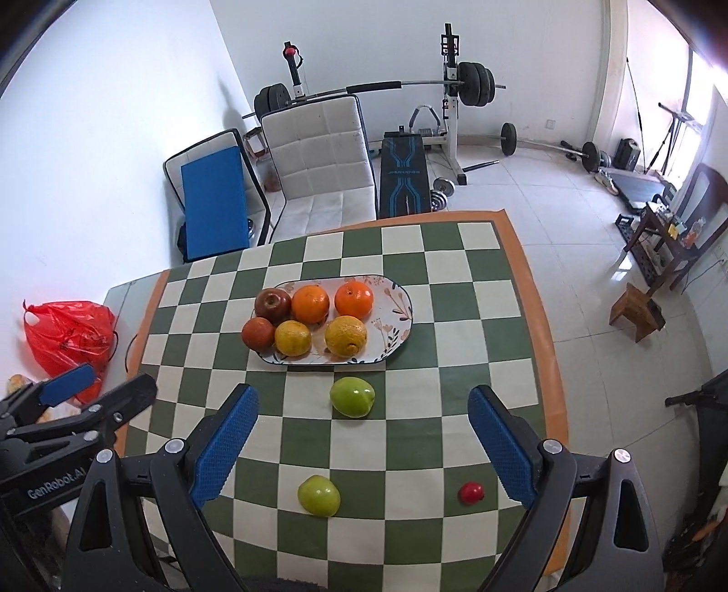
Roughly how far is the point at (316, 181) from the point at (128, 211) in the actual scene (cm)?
80.6 centimeters.

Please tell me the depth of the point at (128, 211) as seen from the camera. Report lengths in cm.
76.0 centimeters.

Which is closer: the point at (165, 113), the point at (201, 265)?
The point at (201, 265).

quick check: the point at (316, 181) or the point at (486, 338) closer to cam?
The point at (486, 338).

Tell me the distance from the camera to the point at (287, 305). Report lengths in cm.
44.8 centimeters.

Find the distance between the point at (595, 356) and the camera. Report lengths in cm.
98.6 centimeters.

